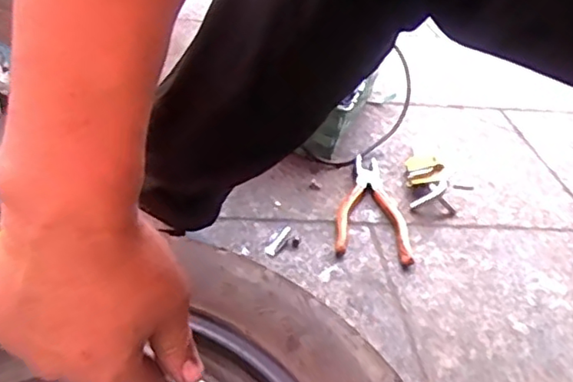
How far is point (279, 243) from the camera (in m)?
0.655
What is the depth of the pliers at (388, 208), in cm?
72.7
